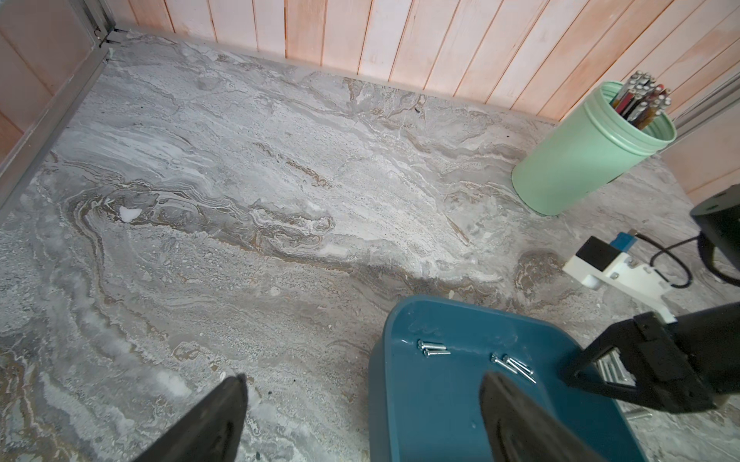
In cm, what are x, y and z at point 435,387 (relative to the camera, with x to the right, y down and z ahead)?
(7.1, 14.0, 25.6)

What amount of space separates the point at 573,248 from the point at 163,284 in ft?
1.812

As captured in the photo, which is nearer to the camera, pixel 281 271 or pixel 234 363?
pixel 234 363

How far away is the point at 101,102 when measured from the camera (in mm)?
334

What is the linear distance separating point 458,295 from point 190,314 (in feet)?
0.978

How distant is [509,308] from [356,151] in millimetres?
293

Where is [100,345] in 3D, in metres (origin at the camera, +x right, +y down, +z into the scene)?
(-0.233, 0.090, 0.229)

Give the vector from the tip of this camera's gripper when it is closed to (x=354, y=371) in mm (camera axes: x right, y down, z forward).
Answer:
(-9, 79, 169)

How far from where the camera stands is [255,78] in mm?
411

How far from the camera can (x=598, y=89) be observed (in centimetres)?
32.0

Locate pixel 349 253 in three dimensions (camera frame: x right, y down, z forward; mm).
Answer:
(-17, 20, 318)

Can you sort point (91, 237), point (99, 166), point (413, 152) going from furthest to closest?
point (413, 152) > point (99, 166) > point (91, 237)

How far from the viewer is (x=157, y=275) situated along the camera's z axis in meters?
0.262

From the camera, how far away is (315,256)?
307 millimetres

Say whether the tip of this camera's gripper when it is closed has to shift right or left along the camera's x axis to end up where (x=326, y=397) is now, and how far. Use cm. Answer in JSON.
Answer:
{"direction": "left", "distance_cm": 3.5}

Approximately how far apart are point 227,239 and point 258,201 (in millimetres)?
57

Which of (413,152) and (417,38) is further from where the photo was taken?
(417,38)

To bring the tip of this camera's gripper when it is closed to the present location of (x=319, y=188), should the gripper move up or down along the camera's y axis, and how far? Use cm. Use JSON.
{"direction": "up", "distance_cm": 11.1}

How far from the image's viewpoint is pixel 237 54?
1.395 ft

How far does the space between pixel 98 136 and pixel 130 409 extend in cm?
29.5

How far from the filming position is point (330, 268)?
12.02 inches

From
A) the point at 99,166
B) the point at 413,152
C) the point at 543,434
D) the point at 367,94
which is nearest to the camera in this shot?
the point at 543,434

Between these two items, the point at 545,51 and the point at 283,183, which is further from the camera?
the point at 545,51

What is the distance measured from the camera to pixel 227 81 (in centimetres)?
39.5

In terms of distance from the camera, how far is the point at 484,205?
1.321 ft

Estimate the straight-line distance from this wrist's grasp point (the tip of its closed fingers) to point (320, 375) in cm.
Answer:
18.4

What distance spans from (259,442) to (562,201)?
1.591 ft
